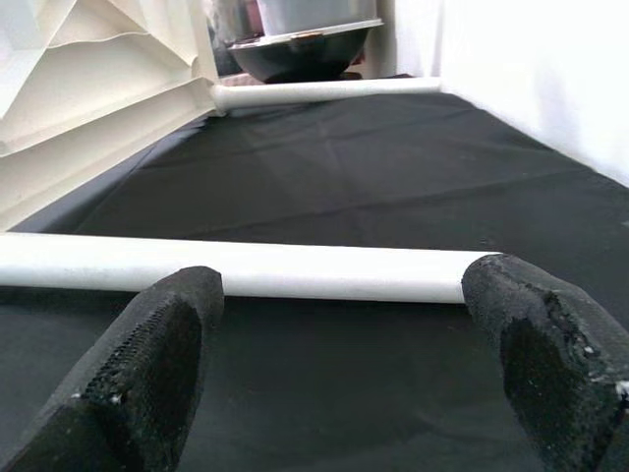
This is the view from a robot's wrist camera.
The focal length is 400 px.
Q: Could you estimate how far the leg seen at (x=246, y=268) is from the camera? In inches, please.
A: 8.7in.
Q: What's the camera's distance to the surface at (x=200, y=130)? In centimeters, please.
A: 70.1cm.
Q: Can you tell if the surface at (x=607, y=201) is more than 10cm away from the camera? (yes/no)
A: Yes.
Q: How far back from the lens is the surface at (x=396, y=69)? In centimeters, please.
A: 91.6cm.
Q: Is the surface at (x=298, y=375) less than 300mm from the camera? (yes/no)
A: Yes.
